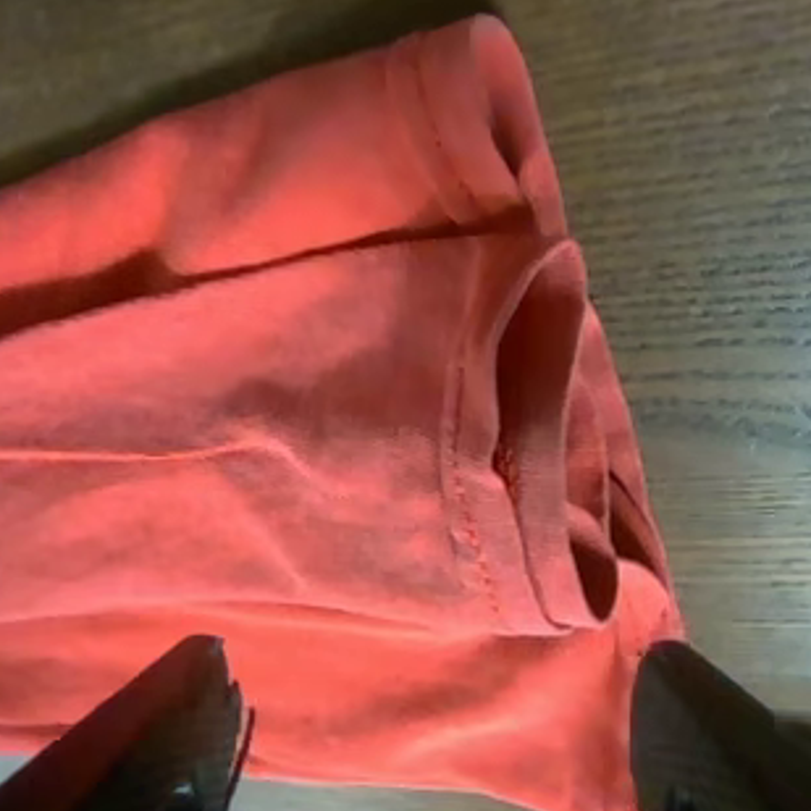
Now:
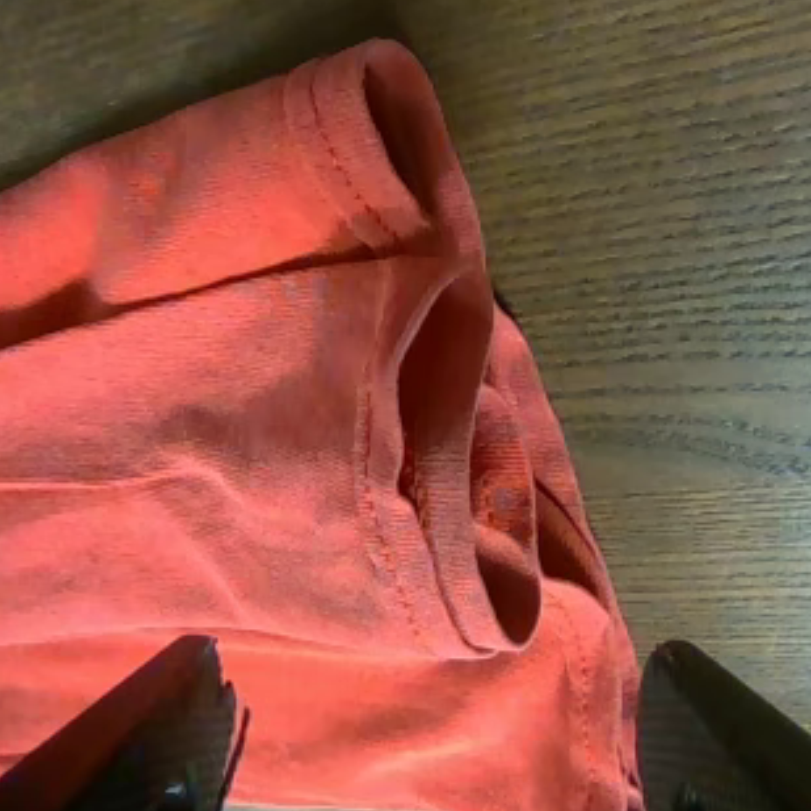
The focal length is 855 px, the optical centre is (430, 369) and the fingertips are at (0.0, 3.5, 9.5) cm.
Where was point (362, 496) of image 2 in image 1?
[449, 472]
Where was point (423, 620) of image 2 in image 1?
[505, 596]
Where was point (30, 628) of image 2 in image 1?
[77, 599]
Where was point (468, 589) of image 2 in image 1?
[557, 566]
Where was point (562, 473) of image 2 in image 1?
[628, 455]
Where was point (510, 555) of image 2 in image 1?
[589, 533]
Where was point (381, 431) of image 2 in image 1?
[474, 408]
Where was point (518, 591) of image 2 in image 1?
[597, 570]
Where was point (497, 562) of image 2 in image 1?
[577, 541]
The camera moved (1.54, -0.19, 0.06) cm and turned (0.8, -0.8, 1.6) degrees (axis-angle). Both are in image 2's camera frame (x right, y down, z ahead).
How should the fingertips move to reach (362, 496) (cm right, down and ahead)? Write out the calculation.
In image 1: (449, 472)
Lens distortion: small
Corrected for the turn = (449, 472) rotated by (-0.8, 0.8, -1.6) degrees = (464, 483)
Disparity in x = 464 - 362 = 102 px
Pixels from centre = 464 - 430 = 34 px
Depth = (focal length * move right - pixels from centre * move ahead) / disparity = (855 * 1.54 - 34 * 0.06) / 102 = (1316.7 - 2.04) / 102 = 1314.66 / 102 = 12.9 cm
Right of the camera = (x - centre x) * depth / focal length = (362 - 430) * 12.9 / 855 = -1.0 cm
Down from the camera = (y - centre y) * depth / focal length = (496 - 369) * 12.9 / 855 = 1.9 cm
From the fingertips = (right, down, depth) - fingertips = (-1.0, 1.9, 12.9) - (0.0, 3.5, 9.5) = (-1.0, -1.6, 3.4) cm
Between the fingers? no
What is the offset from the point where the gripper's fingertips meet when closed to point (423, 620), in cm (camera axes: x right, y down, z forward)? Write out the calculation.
In image 1: (505, 596)
Lens distortion: small
Corrected for the turn = (505, 596) rotated by (-0.8, 0.8, -1.6) degrees = (524, 607)
Disparity in x = 524 - 423 = 101 px
Pixels from centre = 524 - 430 = 94 px
Depth = (focal length * move right - pixels from centre * move ahead) / disparity = (855 * 1.54 - 94 * 0.06) / 101 = (1316.7 - 5.64) / 101 = 1311.06 / 101 = 13.0 cm
Right of the camera = (x - centre x) * depth / focal length = (423 - 430) * 13.0 / 855 = -0.1 cm
Down from the camera = (y - centre y) * depth / focal length = (620 - 369) * 13.0 / 855 = 3.8 cm
From the fingertips = (right, down, depth) - fingertips = (-0.1, 3.8, 13.0) - (0.0, 3.5, 9.5) = (-0.1, 0.3, 3.5) cm
Between the fingers? no
